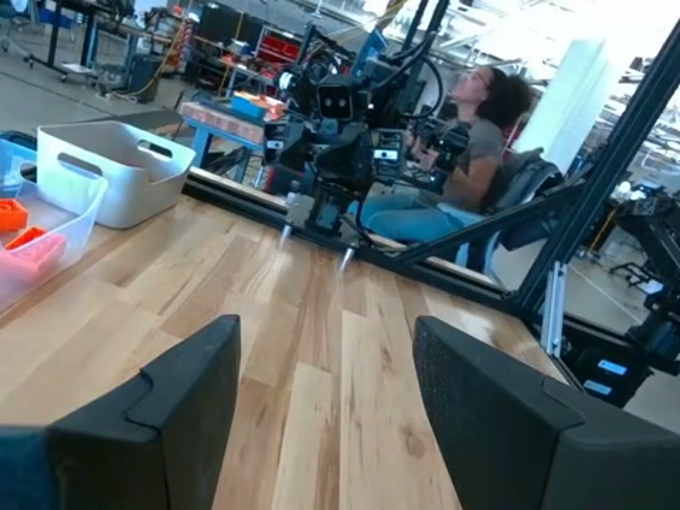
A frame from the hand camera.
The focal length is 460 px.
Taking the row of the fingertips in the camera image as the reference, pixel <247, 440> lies below it.
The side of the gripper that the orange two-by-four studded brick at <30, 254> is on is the left.
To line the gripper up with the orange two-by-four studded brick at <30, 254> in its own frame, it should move 22 cm left and 6 cm down.
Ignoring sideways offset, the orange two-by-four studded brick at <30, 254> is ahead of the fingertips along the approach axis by 24 cm.
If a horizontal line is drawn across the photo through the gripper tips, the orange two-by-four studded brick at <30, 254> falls above it.
